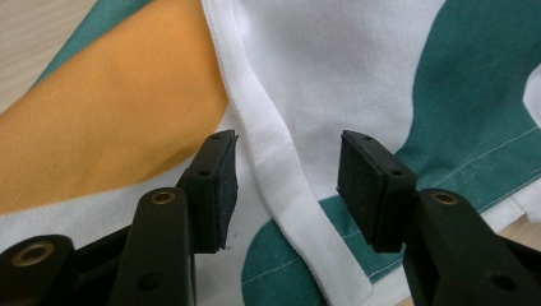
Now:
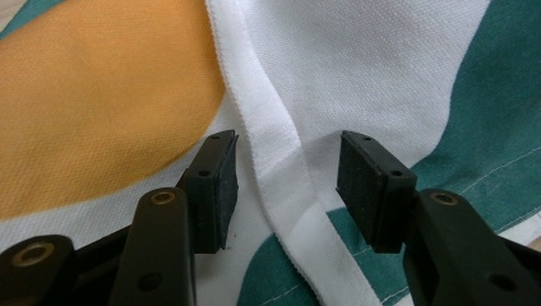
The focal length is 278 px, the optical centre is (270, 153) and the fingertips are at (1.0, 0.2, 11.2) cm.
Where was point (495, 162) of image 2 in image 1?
[471, 154]
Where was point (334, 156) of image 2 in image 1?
[321, 152]
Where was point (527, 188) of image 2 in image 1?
[499, 176]
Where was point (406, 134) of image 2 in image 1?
[379, 130]
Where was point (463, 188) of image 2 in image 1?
[441, 177]
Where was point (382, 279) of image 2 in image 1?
[369, 258]
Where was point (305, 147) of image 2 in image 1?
[297, 144]
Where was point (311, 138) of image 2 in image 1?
[301, 137]
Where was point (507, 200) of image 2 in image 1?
[481, 187]
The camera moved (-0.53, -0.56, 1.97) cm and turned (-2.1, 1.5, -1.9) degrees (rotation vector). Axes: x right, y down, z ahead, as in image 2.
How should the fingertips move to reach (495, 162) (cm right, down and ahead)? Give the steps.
Same point in image 1: (471, 154)
Lens distortion: small
With the camera's turn undone = (471, 154) rotated by (2.1, -1.5, 1.9) degrees = (460, 150)
Disparity in x = 460 − 495 = -35 px
Pixels from centre = 460 − 270 = 190 px
Depth = (focal length × move right − pixels from centre × move ahead) ÷ disparity = (278 × (-0.53) − 190 × 1.97) ÷ (-35) = (-147.34 − 374.3) ÷ (-35) = -521.64 ÷ (-35) = 14.9 cm
Right of the camera = (x − centre x) × depth ÷ focal length = (495 − 270) × 14.9 ÷ 278 = 12.1 cm
Down from the camera = (y − centre y) × depth ÷ focal length = (162 − 153) × 14.9 ÷ 278 = 0.5 cm
From the fingertips = (right, down, depth) − fingertips = (12.1, 0.5, 14.9) − (1.0, 0.2, 11.2) = (11.1, 0.3, 3.7) cm
Between the fingers? no
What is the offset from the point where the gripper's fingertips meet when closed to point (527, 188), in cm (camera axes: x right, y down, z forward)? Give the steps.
Same point in image 1: (499, 176)
Lens distortion: small
With the camera's turn undone = (499, 176) rotated by (2.1, -1.5, 1.9) degrees = (486, 173)
Disparity in x = 486 − 527 = -41 px
Pixels from centre = 486 − 270 = 216 px
Depth = (focal length × move right − pixels from centre × move ahead) ÷ disparity = (278 × (-0.53) − 216 × 1.97) ÷ (-41) = (-147.34 − 425.52) ÷ (-41) = -572.86 ÷ (-41) = 14.0 cm
Right of the camera ≈ 13.1 cm
Down from the camera ≈ 1.8 cm
From the fingertips = (right, down, depth) − fingertips = (13.1, 1.8, 14.0) − (1.0, 0.2, 11.2) = (12.1, 1.6, 2.8) cm
Between the fingers? no
